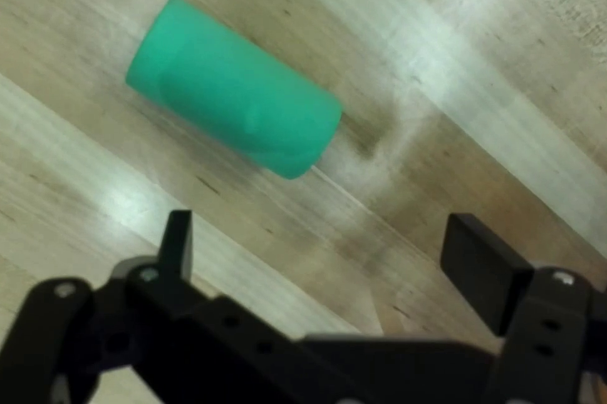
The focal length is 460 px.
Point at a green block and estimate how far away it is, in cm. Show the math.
Pixel: (235, 87)
Opposite edges: (145, 36), (324, 150)
Apparent size = √((324 − 145)² + (150 − 36)²) = 212 px
True size ≈ 7.4 cm
Depth = focal length × true size / apparent size = 460 × 7.4 / 212 = 16.1 cm
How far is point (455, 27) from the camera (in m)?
0.18
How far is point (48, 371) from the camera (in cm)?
8.2
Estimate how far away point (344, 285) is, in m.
0.23
